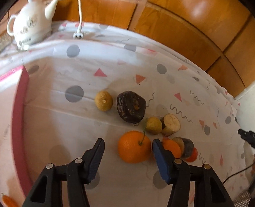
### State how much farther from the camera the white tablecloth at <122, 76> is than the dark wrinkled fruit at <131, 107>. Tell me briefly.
Just about 6.2 cm.

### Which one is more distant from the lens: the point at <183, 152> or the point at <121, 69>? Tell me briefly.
Looks like the point at <121, 69>.

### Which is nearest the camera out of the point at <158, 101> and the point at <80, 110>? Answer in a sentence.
That's the point at <80, 110>.

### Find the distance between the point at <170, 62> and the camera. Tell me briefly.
Estimated at 26.0 cm.

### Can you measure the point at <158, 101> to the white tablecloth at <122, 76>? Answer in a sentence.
They're about 8.7 cm apart.

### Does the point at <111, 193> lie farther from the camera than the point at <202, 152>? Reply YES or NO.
NO.

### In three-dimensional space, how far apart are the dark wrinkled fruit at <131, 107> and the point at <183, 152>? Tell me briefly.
Approximately 10.2 cm.

